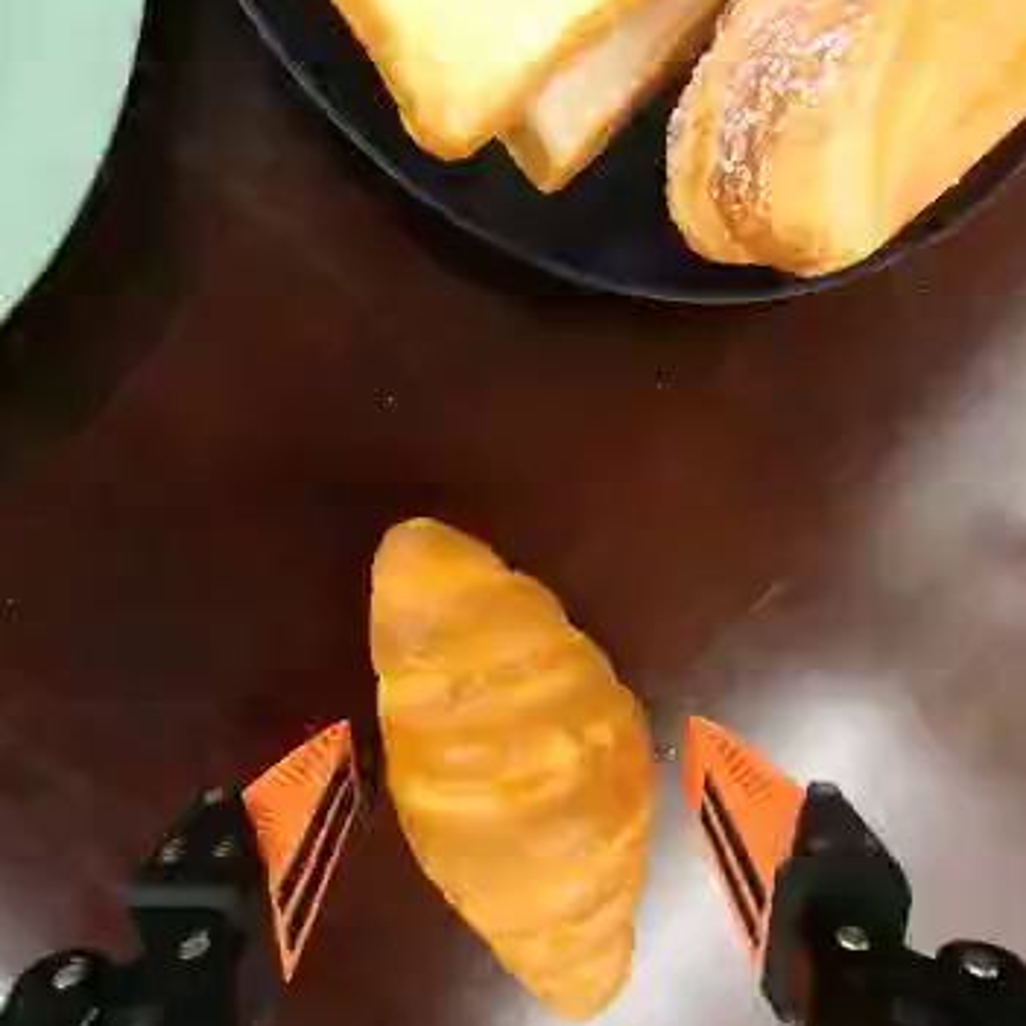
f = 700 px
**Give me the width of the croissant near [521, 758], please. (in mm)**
64 millimetres

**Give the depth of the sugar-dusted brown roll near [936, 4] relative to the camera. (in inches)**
5.2 inches

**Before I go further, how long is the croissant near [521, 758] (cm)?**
12.0 centimetres

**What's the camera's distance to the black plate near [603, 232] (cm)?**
17.5 centimetres

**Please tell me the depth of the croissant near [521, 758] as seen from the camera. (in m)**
0.160 metres

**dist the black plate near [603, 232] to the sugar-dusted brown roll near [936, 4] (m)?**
0.077 metres

